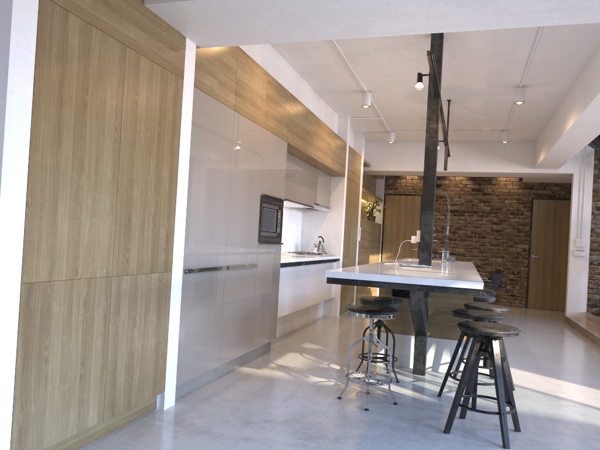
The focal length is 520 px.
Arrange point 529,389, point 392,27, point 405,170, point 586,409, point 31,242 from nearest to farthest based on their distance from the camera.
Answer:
1. point 31,242
2. point 392,27
3. point 586,409
4. point 529,389
5. point 405,170

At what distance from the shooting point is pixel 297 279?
565 cm

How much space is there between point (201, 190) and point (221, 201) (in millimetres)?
312

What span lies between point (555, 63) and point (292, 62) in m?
2.53

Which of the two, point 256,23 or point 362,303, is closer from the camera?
point 256,23

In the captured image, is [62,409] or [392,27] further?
[392,27]

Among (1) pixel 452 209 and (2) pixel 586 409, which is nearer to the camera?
(2) pixel 586 409

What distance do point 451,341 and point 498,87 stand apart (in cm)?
298

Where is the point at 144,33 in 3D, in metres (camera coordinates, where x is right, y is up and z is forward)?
(-0.82, 1.05, 2.75)

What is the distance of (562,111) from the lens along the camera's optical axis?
6.04m

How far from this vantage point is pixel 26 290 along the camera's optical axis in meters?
2.09

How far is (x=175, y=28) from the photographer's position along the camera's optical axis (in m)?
3.02

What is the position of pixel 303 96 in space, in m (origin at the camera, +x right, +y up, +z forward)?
(0.04, 1.54, 5.87)

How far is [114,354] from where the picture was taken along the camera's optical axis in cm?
264

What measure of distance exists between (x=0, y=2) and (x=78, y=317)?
1332 mm

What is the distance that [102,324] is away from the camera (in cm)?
254

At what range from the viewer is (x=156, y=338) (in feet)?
9.85

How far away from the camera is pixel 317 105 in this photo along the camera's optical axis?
6.40 meters

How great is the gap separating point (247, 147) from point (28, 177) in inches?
85.6

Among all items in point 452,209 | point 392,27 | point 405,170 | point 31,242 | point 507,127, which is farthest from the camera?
point 452,209

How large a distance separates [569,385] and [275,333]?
2548mm

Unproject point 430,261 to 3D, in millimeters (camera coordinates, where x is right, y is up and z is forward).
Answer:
(1083, -238, 4317)

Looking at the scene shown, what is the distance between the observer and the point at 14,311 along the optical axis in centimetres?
204
